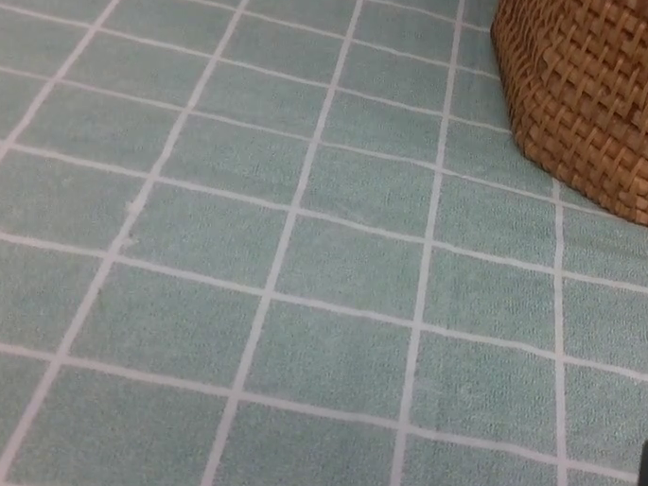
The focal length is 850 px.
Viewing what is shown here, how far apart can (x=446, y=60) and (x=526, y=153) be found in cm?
7.1

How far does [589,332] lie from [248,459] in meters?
0.122

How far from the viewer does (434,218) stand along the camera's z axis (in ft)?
1.005

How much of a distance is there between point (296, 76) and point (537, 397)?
17.5cm

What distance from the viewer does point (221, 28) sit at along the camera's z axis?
37.7 cm

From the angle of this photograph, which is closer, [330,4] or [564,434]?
[564,434]

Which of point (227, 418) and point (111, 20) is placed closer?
point (227, 418)

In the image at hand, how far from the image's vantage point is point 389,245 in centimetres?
29.2

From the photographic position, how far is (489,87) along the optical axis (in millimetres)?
376

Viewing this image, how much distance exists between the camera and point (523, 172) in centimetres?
33.5

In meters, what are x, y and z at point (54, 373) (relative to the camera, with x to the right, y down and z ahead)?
(-0.071, 0.035, 0.237)

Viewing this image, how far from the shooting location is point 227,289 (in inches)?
10.53

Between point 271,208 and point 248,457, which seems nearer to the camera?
point 248,457

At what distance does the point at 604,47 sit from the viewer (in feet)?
0.978

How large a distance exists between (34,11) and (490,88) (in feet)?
0.623

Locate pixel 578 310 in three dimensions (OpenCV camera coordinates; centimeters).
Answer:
(8.6, 2.3, 28.1)

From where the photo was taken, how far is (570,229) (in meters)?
0.313

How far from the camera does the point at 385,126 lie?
13.52 inches

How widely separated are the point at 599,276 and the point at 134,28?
213 mm

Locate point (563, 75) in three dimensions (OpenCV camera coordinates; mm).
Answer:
(89, -63, 315)

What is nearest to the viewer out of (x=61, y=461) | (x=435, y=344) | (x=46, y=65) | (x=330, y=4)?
(x=61, y=461)

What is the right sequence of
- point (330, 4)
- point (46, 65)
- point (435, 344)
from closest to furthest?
point (435, 344), point (46, 65), point (330, 4)

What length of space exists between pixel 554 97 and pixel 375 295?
0.366 ft
